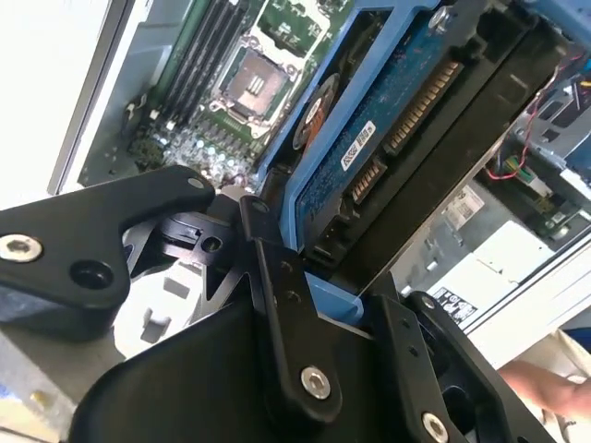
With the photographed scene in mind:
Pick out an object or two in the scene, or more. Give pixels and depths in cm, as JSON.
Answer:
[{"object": "disk", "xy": [387, 129], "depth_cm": 9.7}]

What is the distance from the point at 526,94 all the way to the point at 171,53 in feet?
1.284

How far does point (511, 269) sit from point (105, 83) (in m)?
0.379

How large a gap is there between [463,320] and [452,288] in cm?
4.4

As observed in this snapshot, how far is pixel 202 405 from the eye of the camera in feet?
0.199

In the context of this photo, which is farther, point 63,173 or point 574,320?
point 574,320

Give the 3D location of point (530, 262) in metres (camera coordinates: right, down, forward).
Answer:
(0.217, 0.040, 0.333)

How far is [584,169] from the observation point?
313mm

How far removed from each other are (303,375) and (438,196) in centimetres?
5.7

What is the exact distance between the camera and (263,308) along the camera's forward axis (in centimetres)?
7.9

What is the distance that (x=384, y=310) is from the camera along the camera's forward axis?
101mm

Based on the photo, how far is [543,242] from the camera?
327 mm

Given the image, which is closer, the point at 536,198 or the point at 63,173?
the point at 63,173

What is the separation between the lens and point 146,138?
0.440 meters

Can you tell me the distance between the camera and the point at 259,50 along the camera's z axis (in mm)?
385

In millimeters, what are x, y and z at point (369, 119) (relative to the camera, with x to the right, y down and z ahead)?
(23, -30, 109)

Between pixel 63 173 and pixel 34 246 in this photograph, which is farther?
pixel 63 173

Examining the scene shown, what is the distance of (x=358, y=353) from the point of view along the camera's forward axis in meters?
0.090
